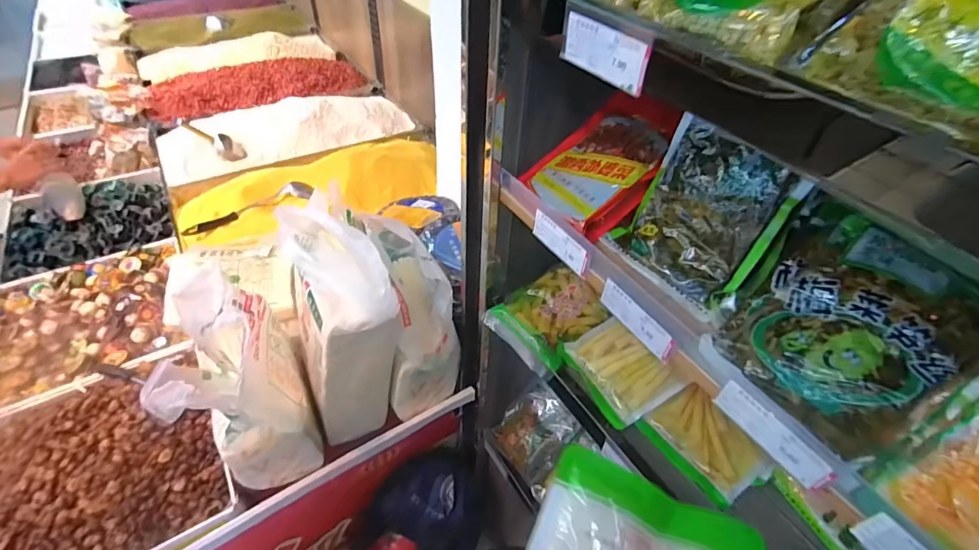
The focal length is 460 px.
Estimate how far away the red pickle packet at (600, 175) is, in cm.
58.9
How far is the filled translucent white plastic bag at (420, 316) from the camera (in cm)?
89.9
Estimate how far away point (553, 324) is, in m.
0.714
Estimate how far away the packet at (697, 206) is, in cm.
48.6
